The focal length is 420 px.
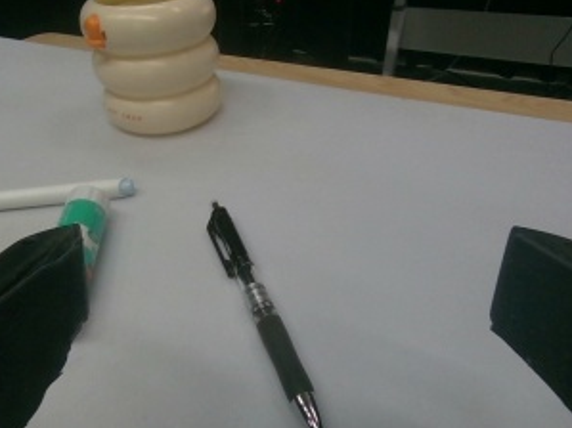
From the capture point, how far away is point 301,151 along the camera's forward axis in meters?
0.32

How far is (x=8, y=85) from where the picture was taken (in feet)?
1.40

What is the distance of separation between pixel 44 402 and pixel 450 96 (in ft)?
1.40

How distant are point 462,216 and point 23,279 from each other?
0.801ft

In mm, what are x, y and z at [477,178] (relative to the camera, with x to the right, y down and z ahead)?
(126, -23, 289)

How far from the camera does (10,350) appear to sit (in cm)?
6.0

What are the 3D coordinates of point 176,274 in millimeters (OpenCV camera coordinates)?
(-59, 32, 218)

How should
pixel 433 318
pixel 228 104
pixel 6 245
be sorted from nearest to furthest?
1. pixel 433 318
2. pixel 6 245
3. pixel 228 104

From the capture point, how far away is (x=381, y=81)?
0.47m

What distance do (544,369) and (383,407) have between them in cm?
9.7

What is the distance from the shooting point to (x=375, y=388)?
17.2cm

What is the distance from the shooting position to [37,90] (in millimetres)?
413

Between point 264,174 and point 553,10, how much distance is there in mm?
1782

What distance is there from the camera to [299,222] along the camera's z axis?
25.2 centimetres

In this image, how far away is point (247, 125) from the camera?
1.148 ft

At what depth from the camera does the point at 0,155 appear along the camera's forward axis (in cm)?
31.1

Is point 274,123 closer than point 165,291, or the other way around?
point 165,291

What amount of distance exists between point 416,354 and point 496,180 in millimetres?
155

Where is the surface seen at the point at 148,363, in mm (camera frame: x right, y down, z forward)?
(-61, 66, 177)

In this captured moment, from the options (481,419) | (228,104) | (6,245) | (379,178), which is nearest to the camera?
(481,419)

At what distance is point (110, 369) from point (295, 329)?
0.276 ft

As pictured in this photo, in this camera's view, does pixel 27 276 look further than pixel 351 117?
No

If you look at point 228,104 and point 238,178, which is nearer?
point 238,178
